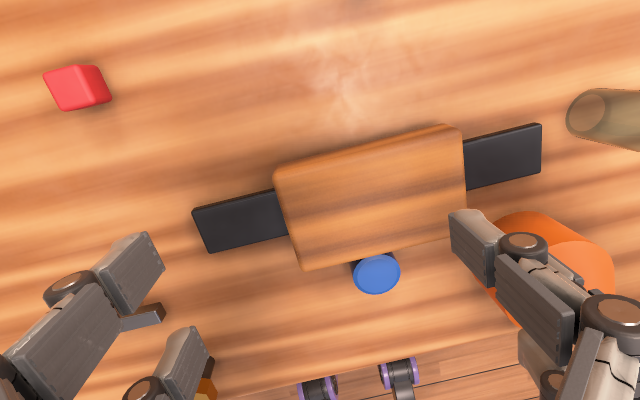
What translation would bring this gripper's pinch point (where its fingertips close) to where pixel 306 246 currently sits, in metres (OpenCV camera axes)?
(-0.009, 0.011, 0.137)

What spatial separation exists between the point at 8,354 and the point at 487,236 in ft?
0.49

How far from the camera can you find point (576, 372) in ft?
0.23

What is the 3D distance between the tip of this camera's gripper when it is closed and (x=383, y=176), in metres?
0.14

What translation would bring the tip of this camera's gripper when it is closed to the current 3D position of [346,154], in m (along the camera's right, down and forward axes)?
(0.025, -0.068, 0.115)

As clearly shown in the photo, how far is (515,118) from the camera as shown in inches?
12.04

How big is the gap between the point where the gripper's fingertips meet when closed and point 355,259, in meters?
0.15

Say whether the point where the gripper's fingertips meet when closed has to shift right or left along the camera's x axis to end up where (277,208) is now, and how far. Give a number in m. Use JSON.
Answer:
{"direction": "left", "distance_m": 0.038}

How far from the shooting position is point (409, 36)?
274 millimetres

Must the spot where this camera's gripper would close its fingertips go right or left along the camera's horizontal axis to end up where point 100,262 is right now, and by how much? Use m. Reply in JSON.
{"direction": "left", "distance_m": 0.076}

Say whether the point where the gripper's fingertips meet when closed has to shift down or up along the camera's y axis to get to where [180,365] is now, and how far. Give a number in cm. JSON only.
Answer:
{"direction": "down", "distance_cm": 4.1}

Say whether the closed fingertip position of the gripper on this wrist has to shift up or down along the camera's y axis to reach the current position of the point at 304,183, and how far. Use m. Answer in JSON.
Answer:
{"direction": "up", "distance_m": 0.044}

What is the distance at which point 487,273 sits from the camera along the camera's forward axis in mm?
122

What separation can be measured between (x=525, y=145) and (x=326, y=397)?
0.74 meters

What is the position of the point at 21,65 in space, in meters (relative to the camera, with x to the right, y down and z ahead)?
(-0.244, -0.110, 0.264)

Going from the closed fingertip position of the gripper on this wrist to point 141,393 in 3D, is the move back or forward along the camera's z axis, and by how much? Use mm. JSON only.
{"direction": "back", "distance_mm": 25}

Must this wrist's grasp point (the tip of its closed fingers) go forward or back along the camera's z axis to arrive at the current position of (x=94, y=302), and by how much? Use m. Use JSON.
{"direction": "back", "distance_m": 0.049}

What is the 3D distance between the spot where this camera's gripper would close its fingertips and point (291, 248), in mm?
195

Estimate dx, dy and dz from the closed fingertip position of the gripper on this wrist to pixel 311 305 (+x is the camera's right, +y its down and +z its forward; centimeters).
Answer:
(-0.7, 9.1, 22.1)

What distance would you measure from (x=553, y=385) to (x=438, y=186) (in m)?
0.16
